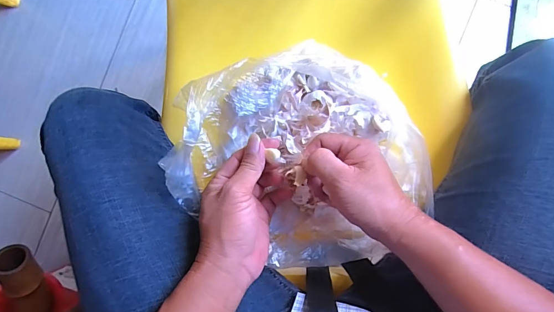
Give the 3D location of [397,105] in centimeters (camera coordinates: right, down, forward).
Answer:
(14.2, -6.0, 39.8)

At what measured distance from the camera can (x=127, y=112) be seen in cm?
39.0

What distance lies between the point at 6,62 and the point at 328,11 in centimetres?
95.6

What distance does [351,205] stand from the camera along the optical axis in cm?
29.2

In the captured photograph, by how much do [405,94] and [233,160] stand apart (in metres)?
0.233

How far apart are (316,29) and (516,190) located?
11.06 inches

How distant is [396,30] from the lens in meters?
0.412

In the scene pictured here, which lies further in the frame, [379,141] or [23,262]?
[23,262]

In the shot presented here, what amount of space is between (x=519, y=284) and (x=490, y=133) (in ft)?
0.506

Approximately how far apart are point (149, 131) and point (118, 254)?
144 mm

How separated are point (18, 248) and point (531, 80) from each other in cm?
70.5

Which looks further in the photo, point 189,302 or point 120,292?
point 120,292

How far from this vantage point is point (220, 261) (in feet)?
0.949

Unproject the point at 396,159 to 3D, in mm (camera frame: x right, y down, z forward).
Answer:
(138, 3, 391)

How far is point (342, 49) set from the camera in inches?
16.95

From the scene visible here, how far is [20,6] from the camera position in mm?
909

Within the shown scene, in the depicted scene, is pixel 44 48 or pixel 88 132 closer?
pixel 88 132

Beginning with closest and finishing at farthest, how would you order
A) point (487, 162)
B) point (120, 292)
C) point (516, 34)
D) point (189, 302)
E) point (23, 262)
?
point (189, 302)
point (120, 292)
point (487, 162)
point (23, 262)
point (516, 34)

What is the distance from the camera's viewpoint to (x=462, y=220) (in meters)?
0.333

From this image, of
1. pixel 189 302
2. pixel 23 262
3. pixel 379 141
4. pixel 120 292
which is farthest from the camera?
pixel 23 262

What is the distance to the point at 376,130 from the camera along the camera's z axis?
396 millimetres

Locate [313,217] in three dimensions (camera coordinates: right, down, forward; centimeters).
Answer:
(4.3, 7.1, 39.8)

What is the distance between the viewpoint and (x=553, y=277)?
29.5 centimetres
